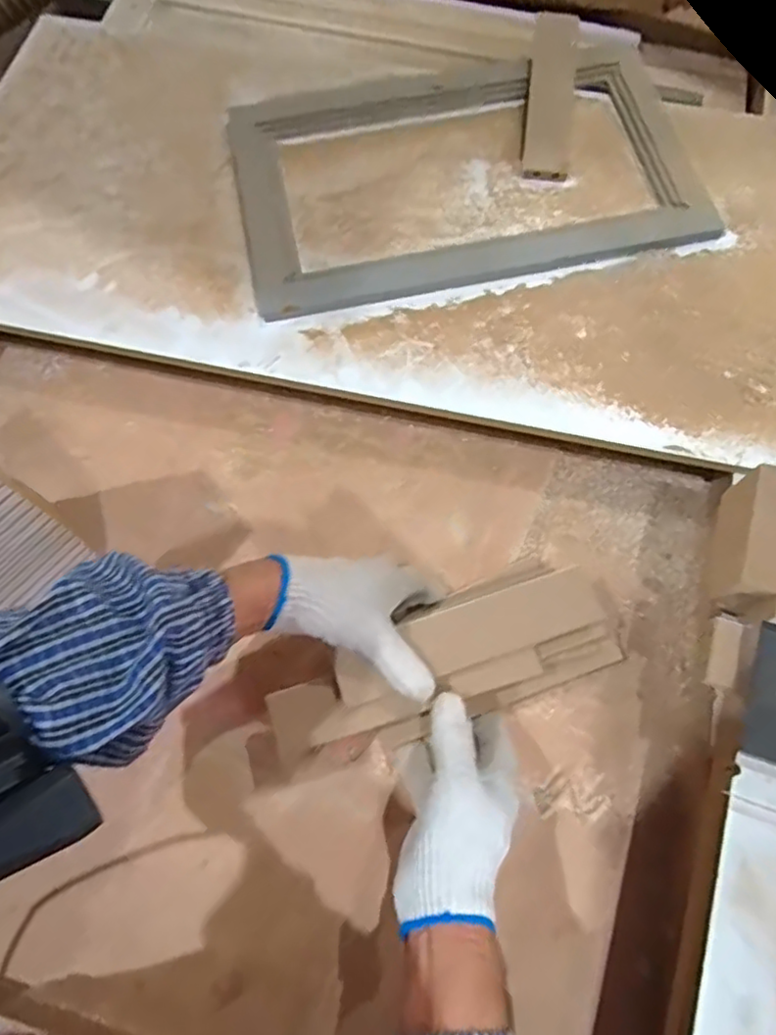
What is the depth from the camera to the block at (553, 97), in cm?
64.8
